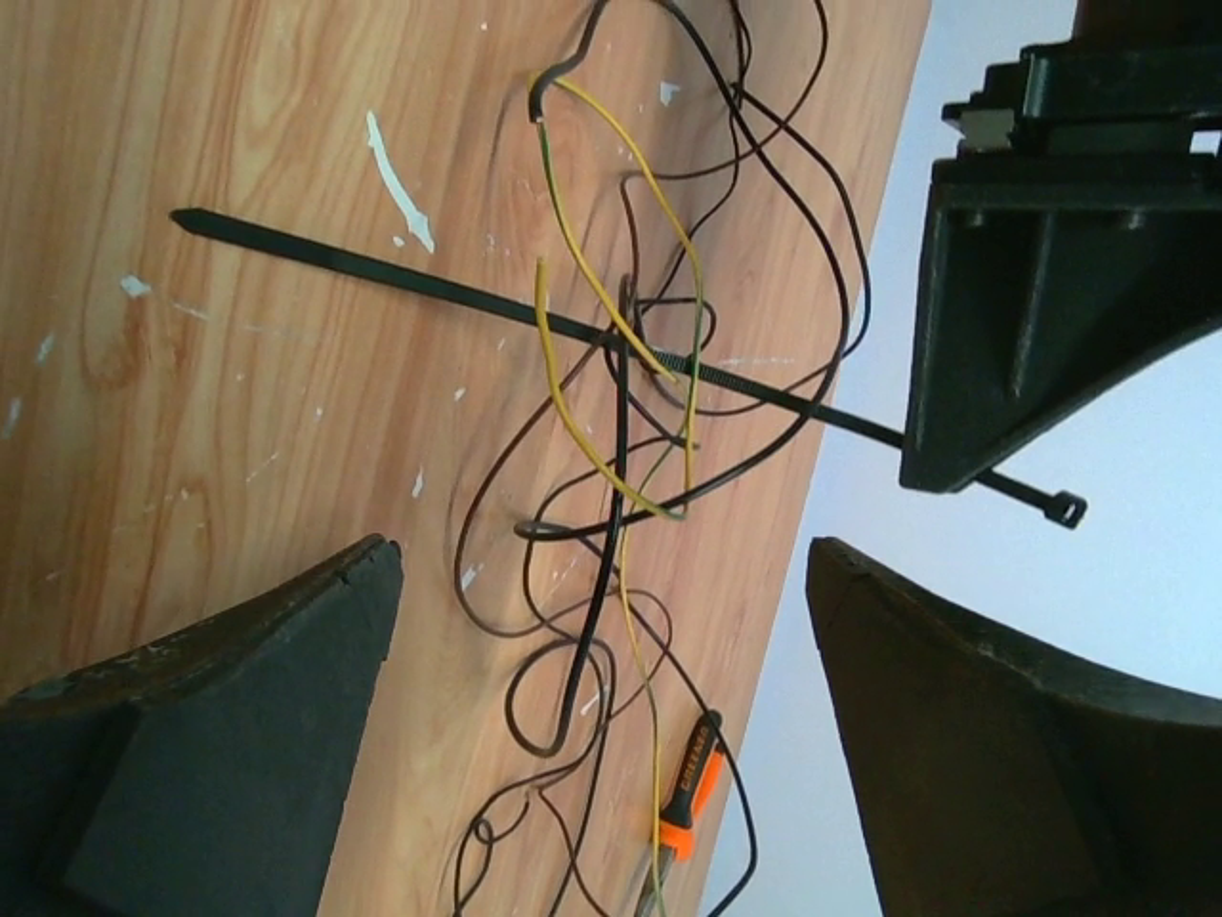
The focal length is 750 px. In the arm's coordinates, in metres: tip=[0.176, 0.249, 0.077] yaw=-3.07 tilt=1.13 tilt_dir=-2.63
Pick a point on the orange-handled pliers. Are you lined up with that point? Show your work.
Orange-handled pliers: at (701, 755)
Spot straight below the gripper: (362, 486)
Gap right in the image ≈ 0.242 m
Gap up in the image ≈ -0.331 m
Image right, in the arm's axes = (cos(yaw), sin(yaw)) = (cos(-3.07), sin(-3.07)) = (-0.997, -0.072)
Image up, in the arm's axes = (-sin(yaw), cos(yaw)) = (0.072, -0.997)
Move = gap right · image right + gap up · image up = 0.242 · (-0.997, -0.072) + (-0.331) · (0.072, -0.997) = (-0.265, 0.313) m
Goal = tip + move = (0.176, 0.249) + (-0.265, 0.313) = (-0.089, 0.562) m
Length of the move = √((-0.265)² + 0.313²) = 0.410 m
Lined up (within 0.02 m)? 0.410 ≥ 0.02, so no
